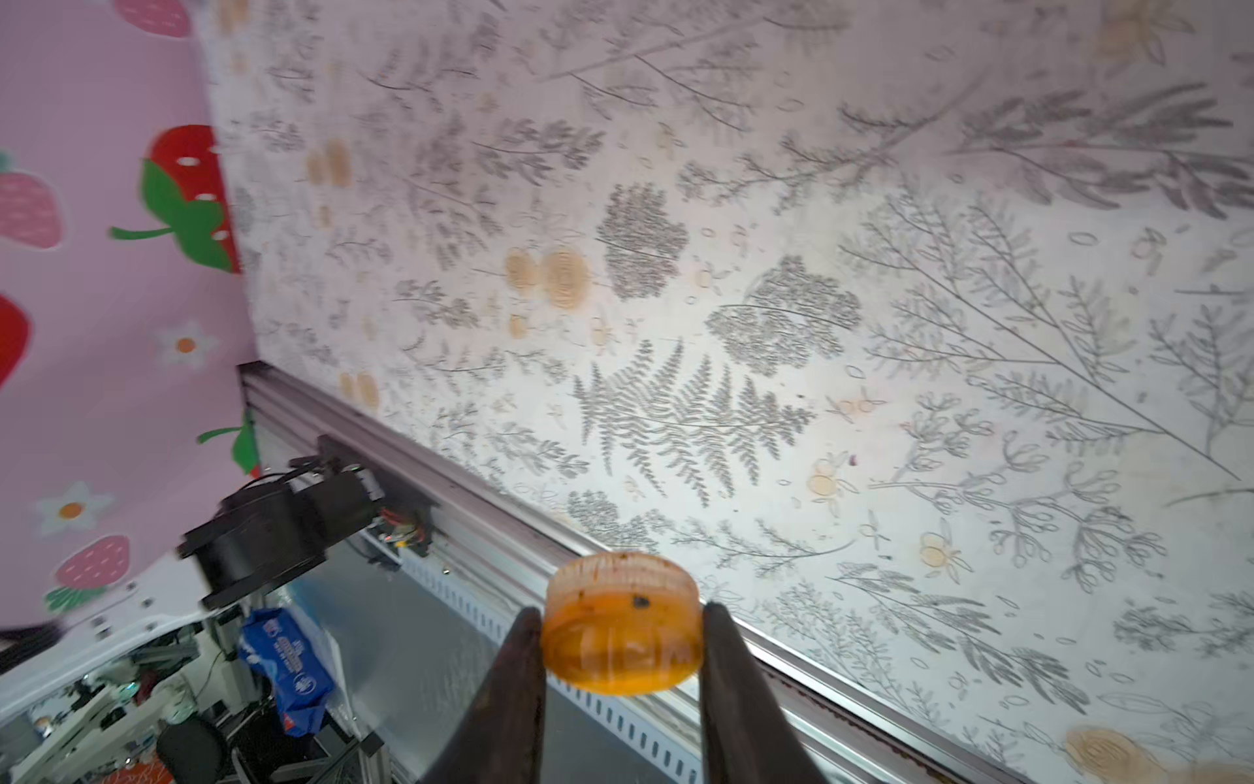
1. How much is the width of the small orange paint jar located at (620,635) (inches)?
Approx. 1.2 in
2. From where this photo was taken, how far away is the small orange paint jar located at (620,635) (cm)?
Approx. 7.6 cm
